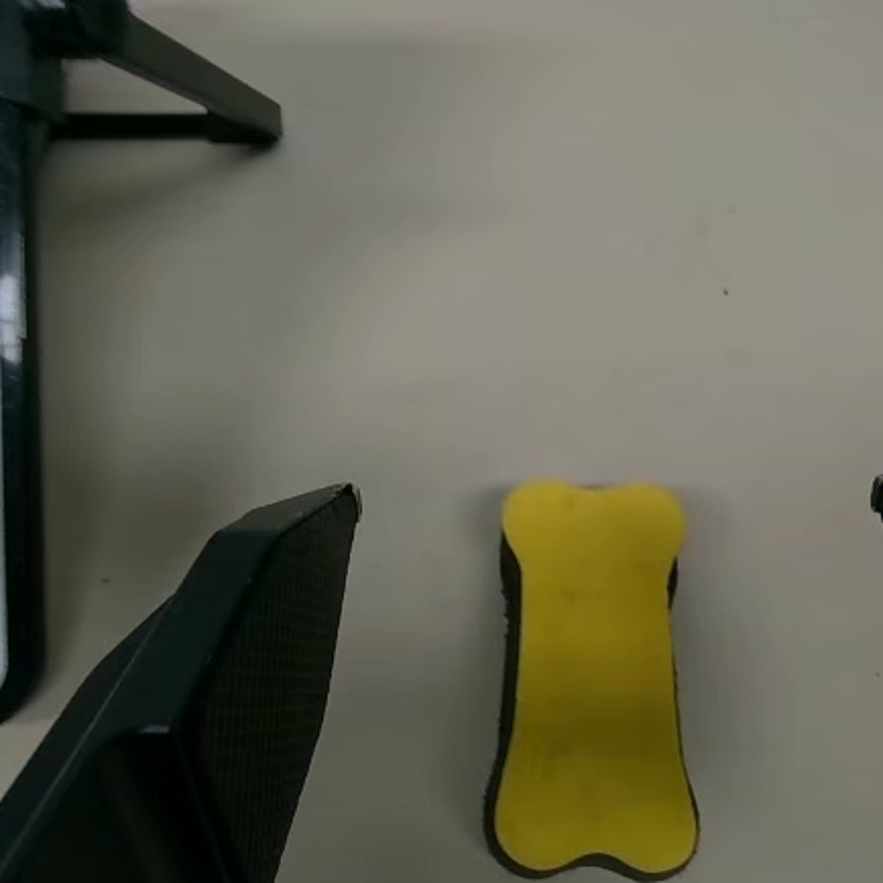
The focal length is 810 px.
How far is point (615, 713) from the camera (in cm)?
13.6
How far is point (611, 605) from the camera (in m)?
0.144
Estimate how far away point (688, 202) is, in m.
0.194
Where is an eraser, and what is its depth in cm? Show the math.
Position in the image: (593, 674)
Endpoints: (591, 864), (598, 486)
Span in pixels = √((598 - 591)² + (864 - 486)²) = 378 px
Physical span ≈ 6.4 cm
Distance from the camera = focal length × physical span / span in pixels = 810 × 6.4 / 378 = 13.7 cm
